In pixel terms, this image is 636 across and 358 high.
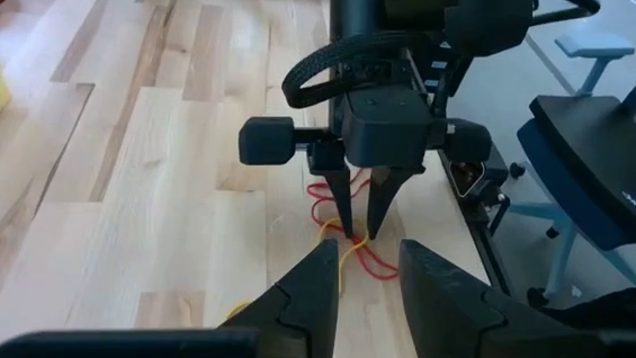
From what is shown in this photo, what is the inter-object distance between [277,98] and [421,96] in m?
0.219

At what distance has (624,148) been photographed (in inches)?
41.89

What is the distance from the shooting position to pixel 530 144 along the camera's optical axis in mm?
1172

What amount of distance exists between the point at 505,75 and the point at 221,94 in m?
2.233

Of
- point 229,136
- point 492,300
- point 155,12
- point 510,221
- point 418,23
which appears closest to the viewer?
point 492,300

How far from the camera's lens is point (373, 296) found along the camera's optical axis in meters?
0.279

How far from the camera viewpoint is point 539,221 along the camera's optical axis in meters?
1.457

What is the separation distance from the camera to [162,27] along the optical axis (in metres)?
0.483

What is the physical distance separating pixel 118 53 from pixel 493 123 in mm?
1822

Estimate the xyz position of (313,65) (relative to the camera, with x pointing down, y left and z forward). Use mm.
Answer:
(-73, 3, 238)

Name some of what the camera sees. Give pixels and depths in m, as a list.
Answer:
- chair (605,133): 1.102 m

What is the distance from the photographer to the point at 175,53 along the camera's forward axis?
0.451 m

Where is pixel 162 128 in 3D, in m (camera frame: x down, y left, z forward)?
(-0.049, 0.152, 0.367)

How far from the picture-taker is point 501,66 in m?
2.242

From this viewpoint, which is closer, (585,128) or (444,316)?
(444,316)

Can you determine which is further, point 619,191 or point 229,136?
point 619,191

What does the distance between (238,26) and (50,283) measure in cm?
38.6

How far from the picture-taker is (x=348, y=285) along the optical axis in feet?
0.927
